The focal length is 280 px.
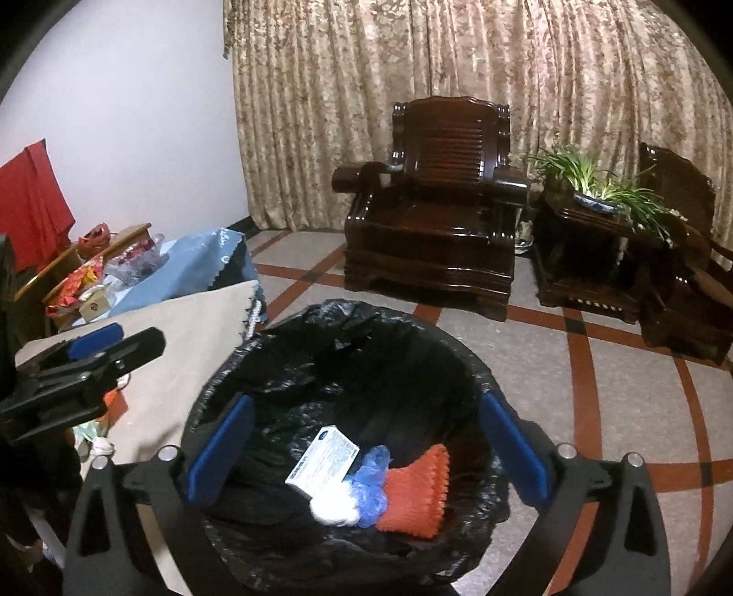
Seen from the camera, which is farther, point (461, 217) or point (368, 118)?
point (368, 118)

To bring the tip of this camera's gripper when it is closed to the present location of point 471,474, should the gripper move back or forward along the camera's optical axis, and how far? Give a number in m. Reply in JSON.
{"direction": "forward", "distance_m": 0.080}

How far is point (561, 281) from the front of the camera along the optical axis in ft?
3.721

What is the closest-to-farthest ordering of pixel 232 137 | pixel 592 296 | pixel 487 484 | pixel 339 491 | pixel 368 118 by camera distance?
pixel 487 484
pixel 339 491
pixel 592 296
pixel 368 118
pixel 232 137

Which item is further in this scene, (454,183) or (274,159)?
(274,159)

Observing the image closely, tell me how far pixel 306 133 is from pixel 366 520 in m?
2.364

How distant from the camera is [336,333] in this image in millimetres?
362

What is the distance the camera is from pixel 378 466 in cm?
33.3

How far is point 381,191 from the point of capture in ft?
4.327

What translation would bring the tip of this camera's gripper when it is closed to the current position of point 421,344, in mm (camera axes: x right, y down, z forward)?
(63, 1, 198)

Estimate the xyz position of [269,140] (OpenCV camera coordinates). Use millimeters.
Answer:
(-848, -1498, 2009)

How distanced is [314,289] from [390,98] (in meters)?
1.364

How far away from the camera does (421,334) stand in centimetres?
32.9

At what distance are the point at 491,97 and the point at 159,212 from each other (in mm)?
2445

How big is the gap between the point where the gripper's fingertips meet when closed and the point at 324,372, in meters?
0.272

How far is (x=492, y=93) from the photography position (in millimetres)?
1199

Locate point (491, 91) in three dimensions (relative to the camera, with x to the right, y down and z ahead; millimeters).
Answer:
(755, -1349, 1191)

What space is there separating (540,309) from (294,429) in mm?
1248

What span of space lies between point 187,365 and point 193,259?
0.554 m

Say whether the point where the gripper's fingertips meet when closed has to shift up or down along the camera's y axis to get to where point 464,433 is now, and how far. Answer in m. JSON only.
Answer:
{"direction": "down", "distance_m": 0.085}

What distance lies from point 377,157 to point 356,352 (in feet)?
6.138

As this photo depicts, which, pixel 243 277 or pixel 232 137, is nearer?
pixel 243 277

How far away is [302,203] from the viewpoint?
2248 mm

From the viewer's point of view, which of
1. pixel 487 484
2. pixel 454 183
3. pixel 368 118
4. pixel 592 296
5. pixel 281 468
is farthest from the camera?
pixel 368 118

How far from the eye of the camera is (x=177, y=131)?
4.946 feet

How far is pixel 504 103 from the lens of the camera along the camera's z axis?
1.204 m

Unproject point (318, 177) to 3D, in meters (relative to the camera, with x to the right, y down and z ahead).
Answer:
(-0.392, -1.092, 2.065)
